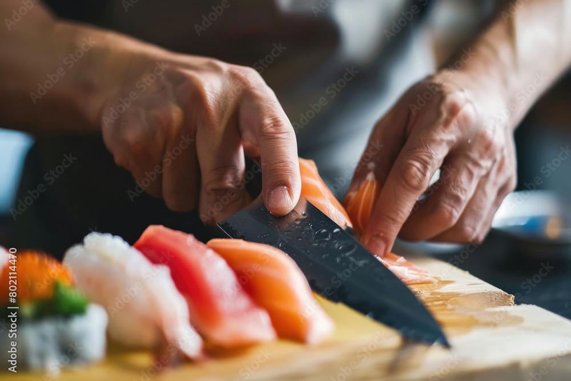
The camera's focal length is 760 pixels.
**Judging from the image, how far is the sushi piece near (207, 288) from the knife near (337, 265)?**
Around 7.0 centimetres, point to point.

**the sushi piece near (207, 288), width**
I'd put it at 2.5 centimetres.

**Say the depth of the knife near (337, 265).**
Somewhere near 37.5 centimetres.

